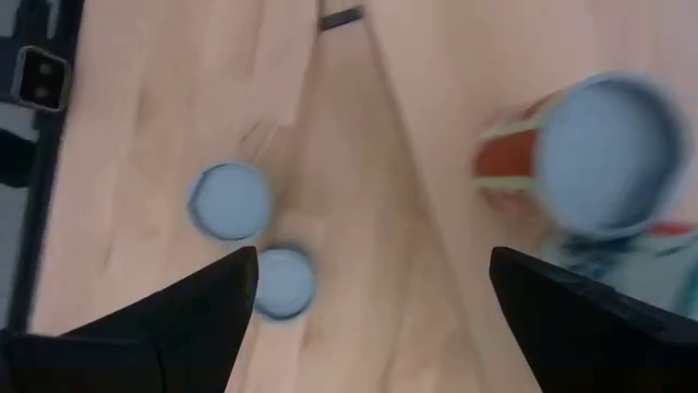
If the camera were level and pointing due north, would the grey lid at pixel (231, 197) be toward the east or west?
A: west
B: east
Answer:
A
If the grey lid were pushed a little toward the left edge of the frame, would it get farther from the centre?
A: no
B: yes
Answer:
B
